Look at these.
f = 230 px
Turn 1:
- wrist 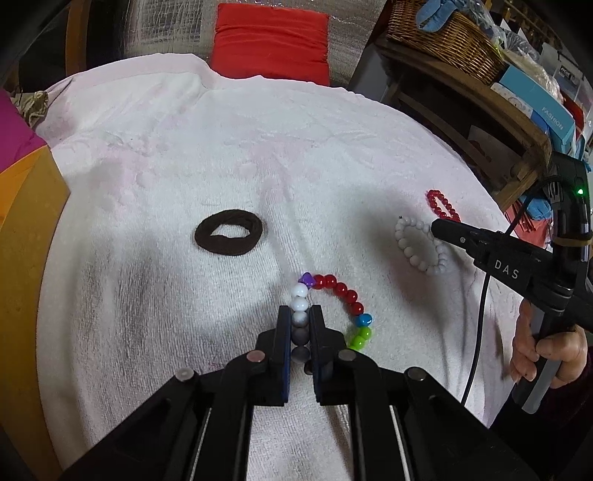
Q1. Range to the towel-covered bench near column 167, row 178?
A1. 17.7 centimetres

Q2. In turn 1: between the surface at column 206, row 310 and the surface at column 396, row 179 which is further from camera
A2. The surface at column 396, row 179

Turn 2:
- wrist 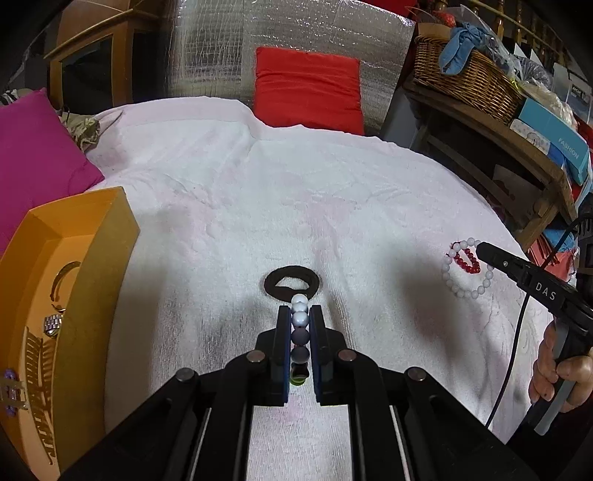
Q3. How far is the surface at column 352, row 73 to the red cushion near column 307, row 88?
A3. 24.0 centimetres

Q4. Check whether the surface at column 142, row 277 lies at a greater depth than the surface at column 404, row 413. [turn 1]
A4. Yes

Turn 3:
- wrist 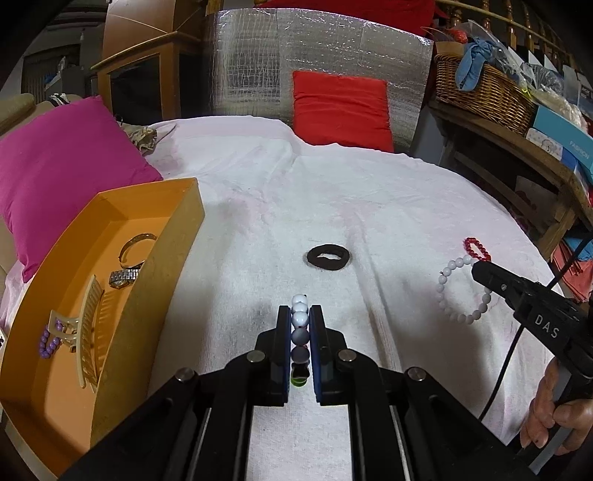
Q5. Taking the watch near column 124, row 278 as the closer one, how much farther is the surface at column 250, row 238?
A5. 8.4 centimetres

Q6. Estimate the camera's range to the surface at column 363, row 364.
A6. 7.1 centimetres

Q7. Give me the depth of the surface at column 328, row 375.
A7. 7.2 centimetres

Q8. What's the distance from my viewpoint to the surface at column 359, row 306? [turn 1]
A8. 14.5 centimetres

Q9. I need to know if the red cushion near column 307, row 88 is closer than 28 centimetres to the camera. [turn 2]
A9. No

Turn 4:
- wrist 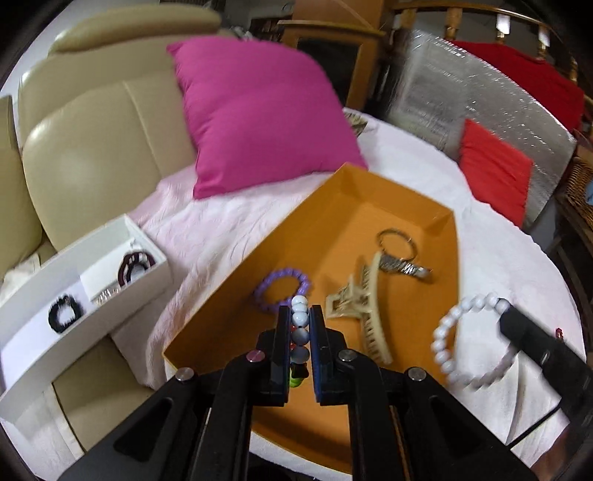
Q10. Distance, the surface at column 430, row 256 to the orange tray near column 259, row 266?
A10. 25.5 centimetres

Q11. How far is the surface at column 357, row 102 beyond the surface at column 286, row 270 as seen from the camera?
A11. 49.6 centimetres

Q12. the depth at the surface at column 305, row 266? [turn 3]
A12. 26.2 centimetres

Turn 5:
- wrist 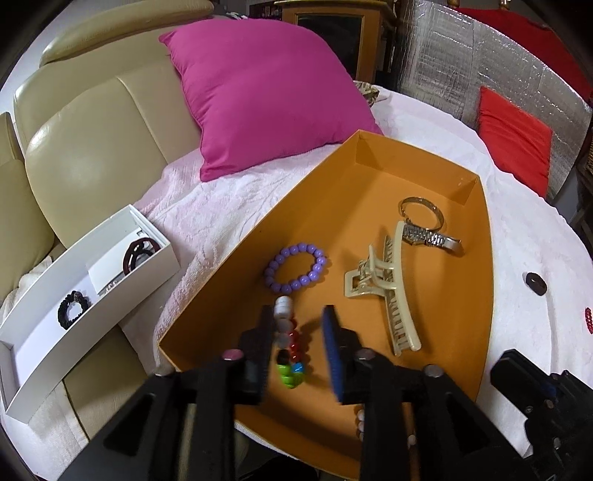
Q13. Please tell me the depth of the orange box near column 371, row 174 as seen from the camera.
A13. 32.3 centimetres

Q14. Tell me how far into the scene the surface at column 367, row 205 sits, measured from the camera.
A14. 27.5 centimetres

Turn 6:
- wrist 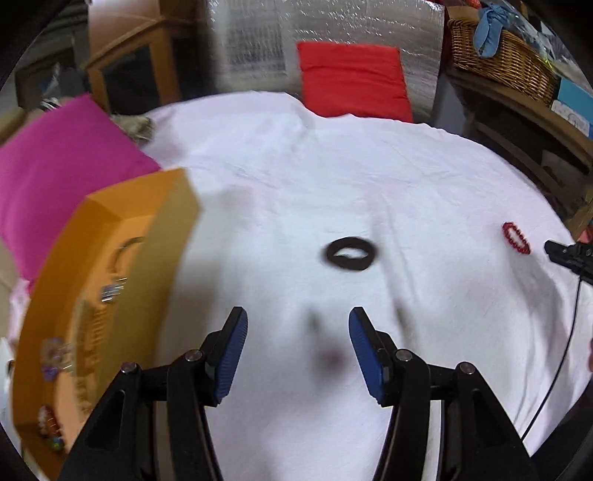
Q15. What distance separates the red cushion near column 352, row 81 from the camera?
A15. 60.4 centimetres

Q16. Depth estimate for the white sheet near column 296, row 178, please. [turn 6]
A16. 30.4 centimetres

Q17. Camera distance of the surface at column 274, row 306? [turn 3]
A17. 21.5 centimetres

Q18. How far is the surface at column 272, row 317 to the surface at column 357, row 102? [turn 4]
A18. 90.4 centimetres

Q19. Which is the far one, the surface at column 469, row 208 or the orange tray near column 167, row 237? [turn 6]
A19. The surface at column 469, row 208

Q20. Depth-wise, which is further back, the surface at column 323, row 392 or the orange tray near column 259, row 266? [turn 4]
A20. The orange tray near column 259, row 266

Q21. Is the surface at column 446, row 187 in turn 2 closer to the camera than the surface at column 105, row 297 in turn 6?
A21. No

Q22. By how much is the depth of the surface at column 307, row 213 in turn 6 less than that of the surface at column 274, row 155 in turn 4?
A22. 9.2 centimetres

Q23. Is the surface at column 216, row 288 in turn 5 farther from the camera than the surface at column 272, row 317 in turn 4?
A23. No

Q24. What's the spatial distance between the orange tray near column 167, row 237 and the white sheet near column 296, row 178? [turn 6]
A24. 19.0 centimetres

